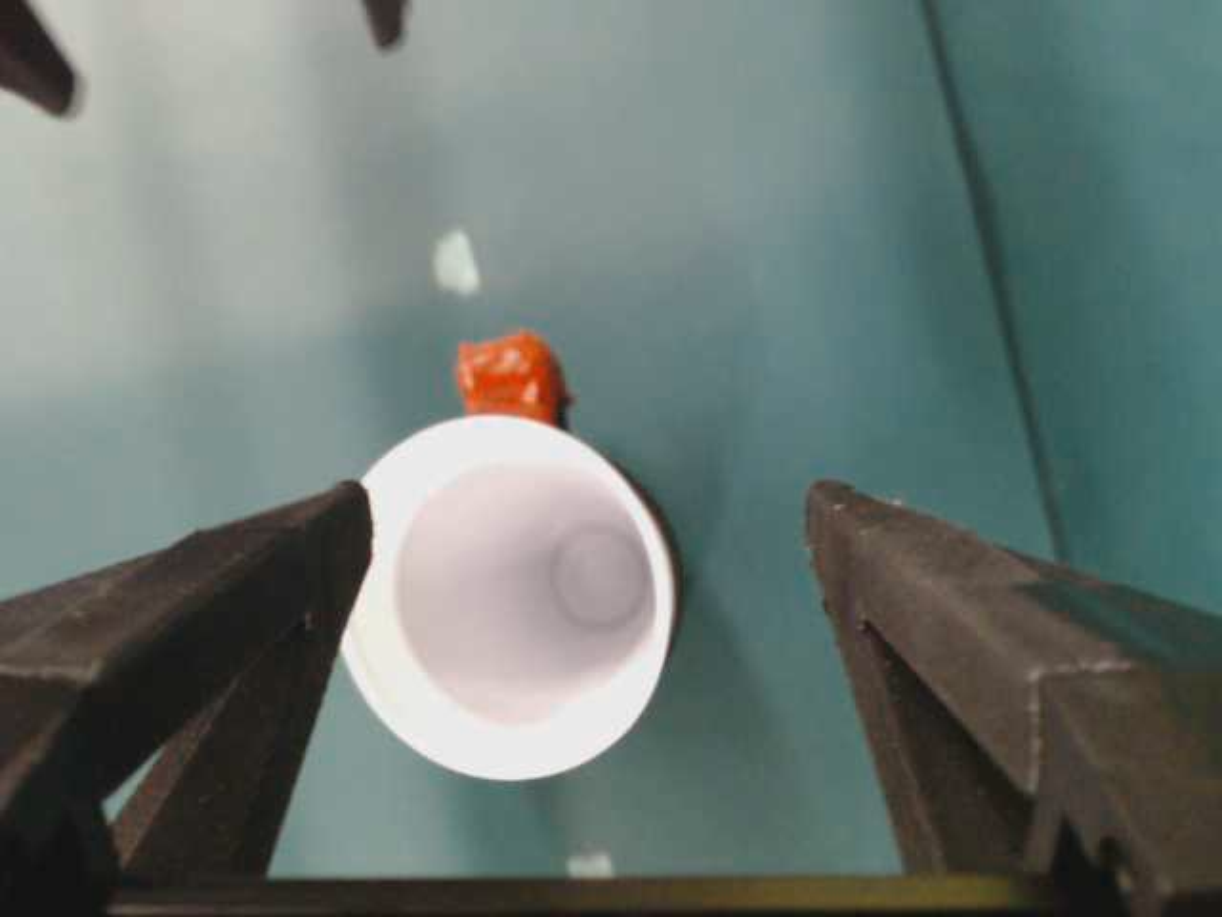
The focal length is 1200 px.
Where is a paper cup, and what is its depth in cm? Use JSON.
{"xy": [506, 640], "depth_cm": 32.0}
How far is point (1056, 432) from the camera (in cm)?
34.3
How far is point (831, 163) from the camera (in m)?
0.347
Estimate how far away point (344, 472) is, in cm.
35.5
